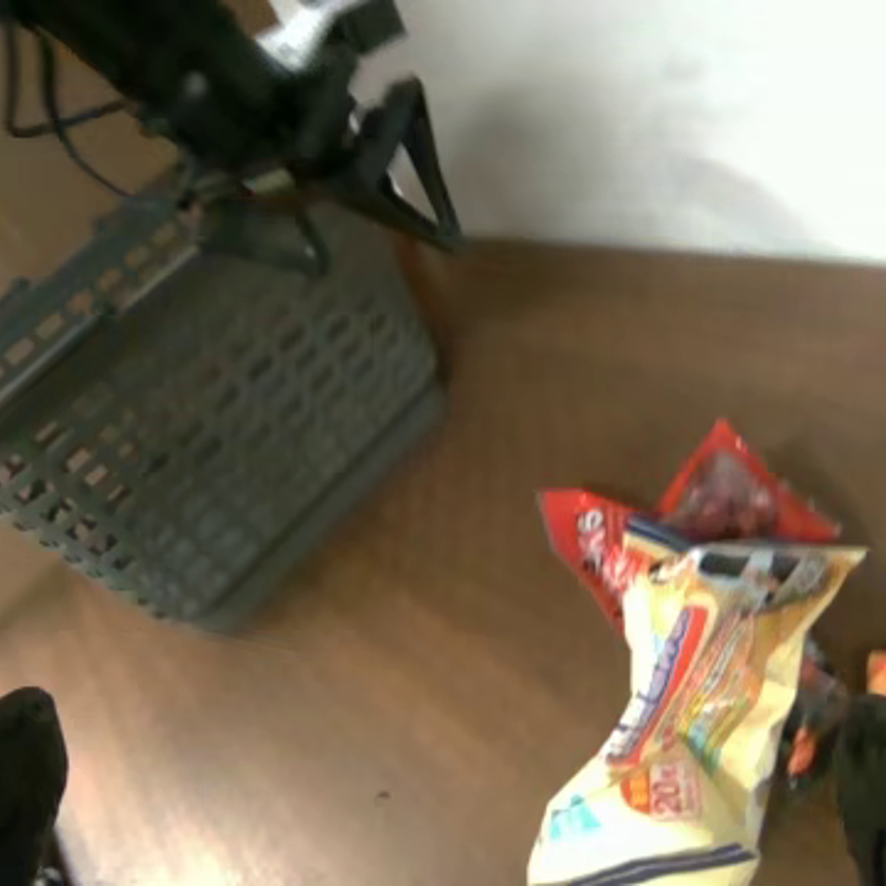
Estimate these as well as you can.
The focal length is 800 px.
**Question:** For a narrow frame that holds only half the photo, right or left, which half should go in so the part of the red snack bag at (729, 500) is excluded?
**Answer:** left

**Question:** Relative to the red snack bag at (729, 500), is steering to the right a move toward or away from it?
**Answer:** toward

